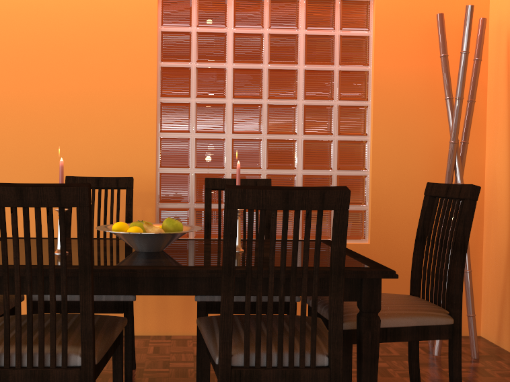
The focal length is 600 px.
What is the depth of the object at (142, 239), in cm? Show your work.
Edge pixels: (96, 228), (201, 229)
True size ≈ 33.1 cm
Apparent size = sqrt((201 - 96)^2 + (229 - 228)^2) = 105 px
Distance = focal length * true size / apparent size = 600 * 33.1 / 105 = 189.1 cm
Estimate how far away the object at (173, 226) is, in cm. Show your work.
Edge pixels: (161, 225), (183, 225)
True size ≈ 6.8 cm
Apparent size = 183 - 161 = 22 px
Distance = focal length * true size / apparent size = 600 * 6.8 / 22 = 185.5 cm
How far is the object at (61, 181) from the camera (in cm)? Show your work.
Edge pixels: (61, 158), (57, 264)
True size ≈ 32.1 cm
Apparent size = sqrt((61 - 57)^2 + (264 - 158)^2) = 106 px
Distance = focal length * true size / apparent size = 600 * 32.1 / 106 = 181.7 cm
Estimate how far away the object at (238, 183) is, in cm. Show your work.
Edge pixels: (240, 162), (240, 253)
True size ≈ 29.2 cm
Apparent size = 253 - 162 = 91 px
Distance = focal length * true size / apparent size = 600 * 29.2 / 91 = 192.5 cm
